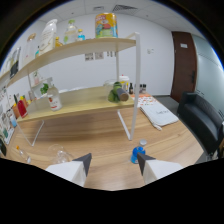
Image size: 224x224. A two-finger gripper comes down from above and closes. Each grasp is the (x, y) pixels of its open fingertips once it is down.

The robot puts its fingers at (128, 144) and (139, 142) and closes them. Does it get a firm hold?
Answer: No

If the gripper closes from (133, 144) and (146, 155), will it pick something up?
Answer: Yes

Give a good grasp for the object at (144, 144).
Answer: [[133, 146], [147, 150]]

